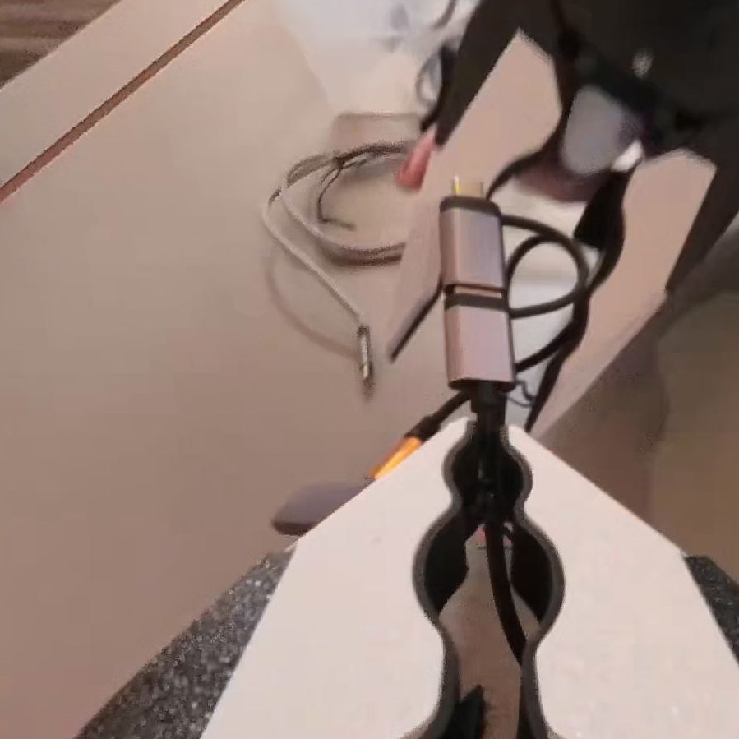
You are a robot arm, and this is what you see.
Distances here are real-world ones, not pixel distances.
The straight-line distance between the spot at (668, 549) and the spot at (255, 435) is 25.3cm.
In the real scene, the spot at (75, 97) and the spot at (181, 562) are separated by 52.6cm, point to point.
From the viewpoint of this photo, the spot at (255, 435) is 32.3cm away.
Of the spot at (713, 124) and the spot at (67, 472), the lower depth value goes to the spot at (713, 124).
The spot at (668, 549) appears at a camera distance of 8.8cm.
